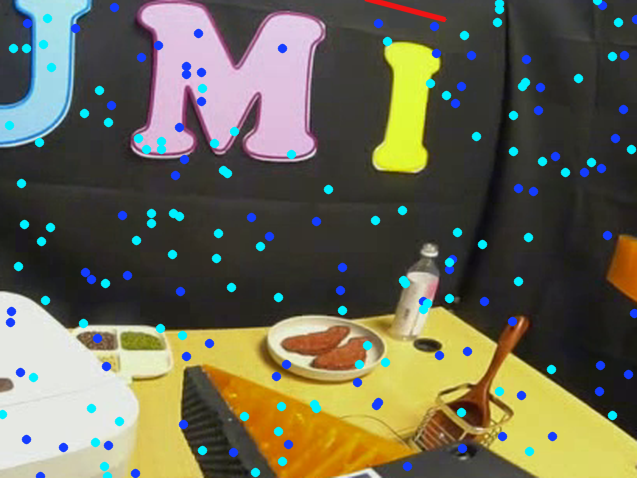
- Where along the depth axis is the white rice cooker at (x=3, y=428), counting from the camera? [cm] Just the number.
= 28.6
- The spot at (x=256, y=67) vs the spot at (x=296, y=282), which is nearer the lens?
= spot at (x=256, y=67)
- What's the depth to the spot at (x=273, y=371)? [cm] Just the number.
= 79.0
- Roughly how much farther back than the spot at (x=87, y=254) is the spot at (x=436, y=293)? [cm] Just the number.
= 47.7
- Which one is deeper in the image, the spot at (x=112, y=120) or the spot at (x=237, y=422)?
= spot at (x=112, y=120)
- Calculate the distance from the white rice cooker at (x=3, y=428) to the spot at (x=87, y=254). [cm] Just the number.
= 57.1
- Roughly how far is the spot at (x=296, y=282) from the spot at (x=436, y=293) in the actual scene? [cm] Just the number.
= 44.4
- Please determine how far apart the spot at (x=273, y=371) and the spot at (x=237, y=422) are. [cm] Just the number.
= 69.0
